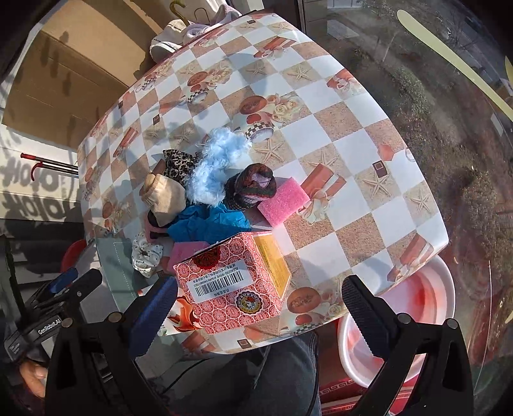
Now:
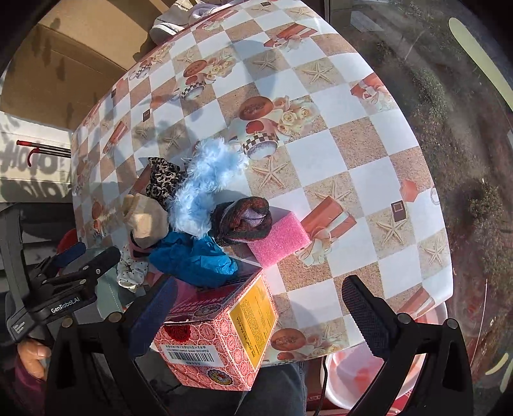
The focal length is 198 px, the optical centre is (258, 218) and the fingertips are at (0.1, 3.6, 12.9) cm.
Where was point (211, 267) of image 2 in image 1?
[229, 222]
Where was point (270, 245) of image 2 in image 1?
[277, 205]
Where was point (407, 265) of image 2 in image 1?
[398, 214]
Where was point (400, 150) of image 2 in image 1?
[372, 123]
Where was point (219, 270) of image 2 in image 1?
[237, 224]
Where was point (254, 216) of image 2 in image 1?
[261, 180]
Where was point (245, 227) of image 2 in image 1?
[256, 185]
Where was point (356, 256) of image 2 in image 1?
[351, 210]
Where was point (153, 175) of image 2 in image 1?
[170, 161]
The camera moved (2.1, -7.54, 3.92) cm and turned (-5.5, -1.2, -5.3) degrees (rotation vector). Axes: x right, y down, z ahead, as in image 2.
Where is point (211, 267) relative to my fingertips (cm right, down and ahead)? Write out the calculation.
In image 1: (229, 222)
Lens distortion: small
With the camera's turn undone = (229, 222) rotated by (5.5, 1.2, 5.3) degrees = (234, 200)
Shift in y = 200 - 267 = -67 px
Pixels from centre = 200 - 218 = -18 px
Depth = (focal length * move down - pixels from centre * move ahead) / shift = (198 * (-7.54) - (-18) * 3.92) / (-67) = (-1492.92 - (-70.56)) / (-67) = -1422.36 / (-67) = 21.2 cm
Right of the camera: about -5.3 cm
Down from the camera: about 5.5 cm
From the fingertips = (right, down, depth) - fingertips = (-5.3, 5.5, 21.2) - (0.1, 3.6, 12.9) = (-5.4, 1.9, 8.3) cm
Would closing now pinch that exact spot? no
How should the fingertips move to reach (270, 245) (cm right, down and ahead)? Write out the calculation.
In image 1: (277, 205)
Lens distortion: small
With the camera's turn undone = (277, 205) rotated by (5.5, 1.2, 5.3) degrees = (283, 188)
Shift in y = 188 - 245 = -57 px
Pixels from centre = 188 - 218 = -30 px
Depth = (focal length * move down - pixels from centre * move ahead) / shift = (198 * (-7.54) - (-30) * 3.92) / (-57) = (-1492.92 - (-117.6)) / (-57) = -1375.32 / (-57) = 24.1 cm
Right of the camera = (x - centre x) * depth / focal length = (270 - 258) * 24.1 / 198 = 1.5 cm
Down from the camera = (y - centre y) * depth / focal length = (245 - 218) * 24.1 / 198 = 3.3 cm
From the fingertips = (right, down, depth) - fingertips = (1.5, 3.3, 24.1) - (0.1, 3.6, 12.9) = (1.4, -0.3, 11.2) cm
Would closing now pinch that exact spot? no
